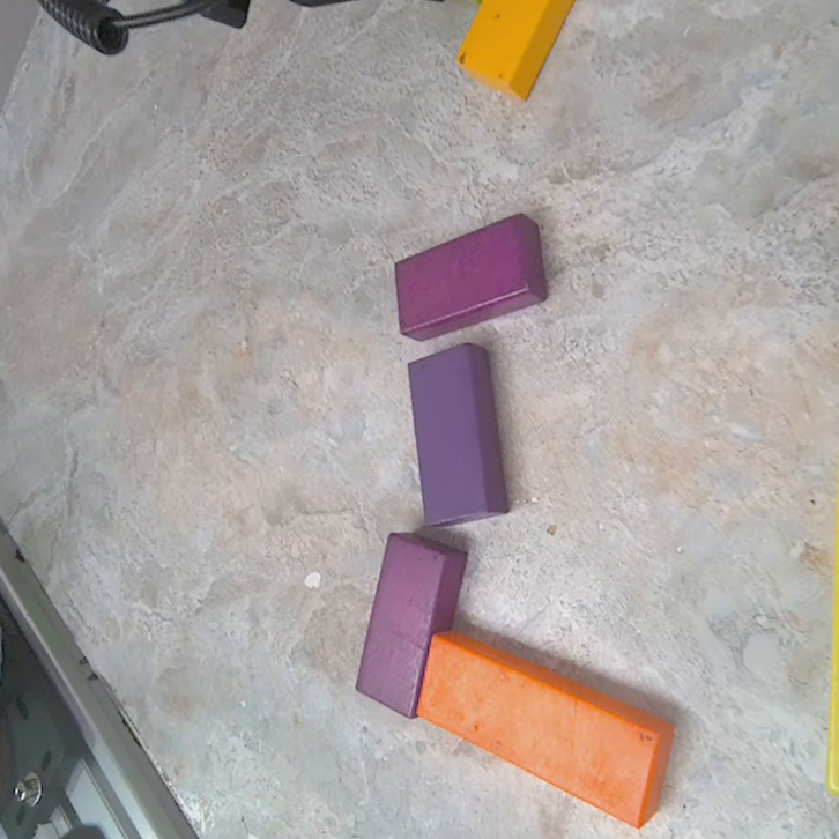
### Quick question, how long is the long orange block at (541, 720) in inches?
Roughly 3.6 inches.

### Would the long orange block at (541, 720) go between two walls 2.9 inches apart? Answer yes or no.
Yes.

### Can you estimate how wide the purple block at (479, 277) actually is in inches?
Approximately 1.3 inches.

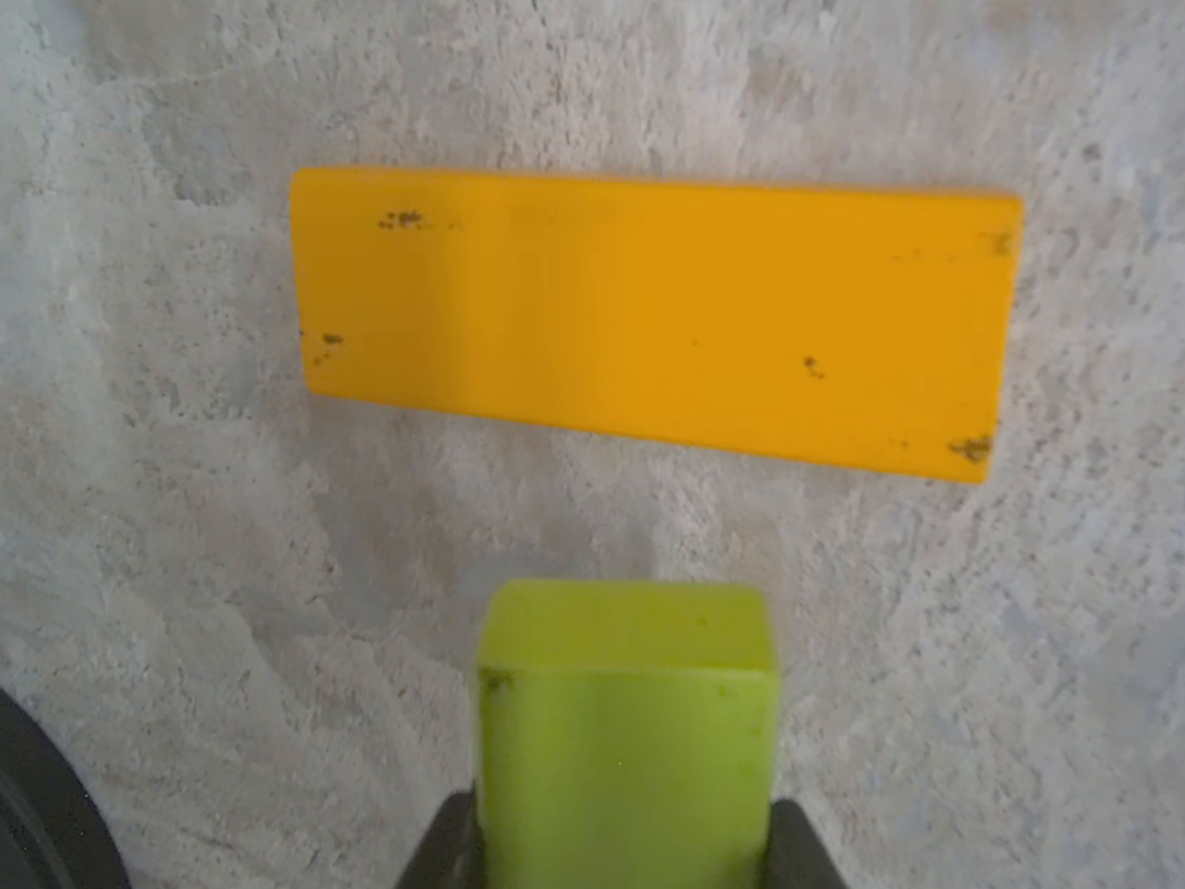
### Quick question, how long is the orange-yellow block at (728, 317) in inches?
Roughly 3.5 inches.

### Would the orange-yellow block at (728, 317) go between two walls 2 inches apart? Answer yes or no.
Yes.

